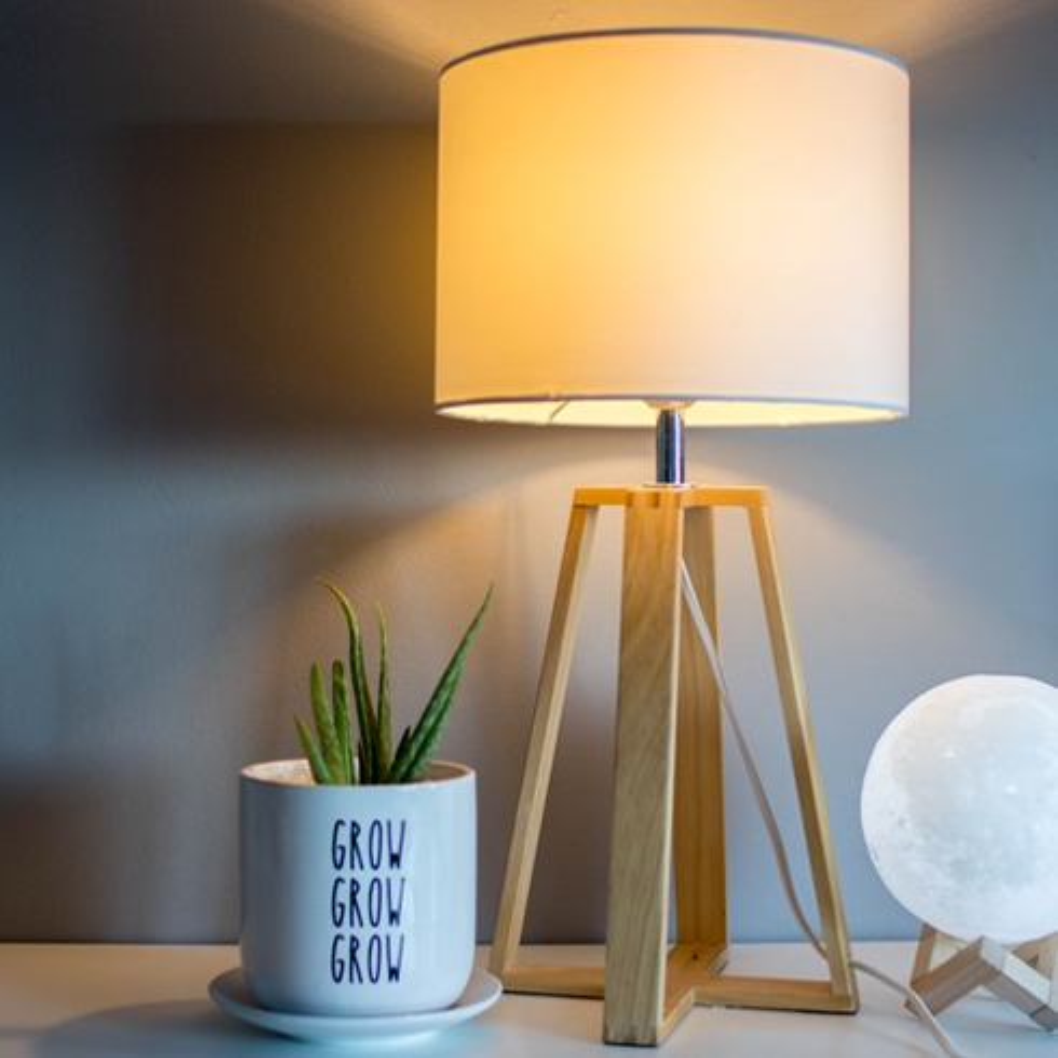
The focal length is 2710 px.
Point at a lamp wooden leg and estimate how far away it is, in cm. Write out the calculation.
Location: (642, 776)
Edges: (633, 1039), (650, 504)
Size in pixels = sqrt((650 - 633)^2 + (1039 - 504)^2) = 535 px
True size: about 26.1 cm
Depth = focal length * true size / size in pixels = 2710 * 26.1 / 535 = 132.2 cm
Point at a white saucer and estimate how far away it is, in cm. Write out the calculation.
Location: (353, 1026)
Edges: (216, 1005), (486, 1009)
Size in pixels = sqrt((486 - 216)^2 + (1009 - 1005)^2) = 270 px
True size: about 12.8 cm
Depth = focal length * true size / size in pixels = 2710 * 12.8 / 270 = 128.5 cm
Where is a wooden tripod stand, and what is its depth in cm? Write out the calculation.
Location: (668, 780)
Edges: (659, 486), (672, 1026)
Size in pixels = sqrt((672 - 659)^2 + (1026 - 486)^2) = 540 px
True size: about 26.8 cm
Depth = focal length * true size / size in pixels = 2710 * 26.8 / 540 = 134.5 cm
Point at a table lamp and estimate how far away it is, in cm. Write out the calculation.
Location: (670, 331)
Edges: (661, 1039), (679, 37)
Size in pixels = sqrt((679 - 661)^2 + (1039 - 37)^2) = 1002 px
True size: about 47.8 cm
Depth = focal length * true size / size in pixels = 2710 * 47.8 / 1002 = 129.3 cm
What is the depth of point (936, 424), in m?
1.54
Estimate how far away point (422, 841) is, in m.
1.29
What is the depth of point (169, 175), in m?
1.51
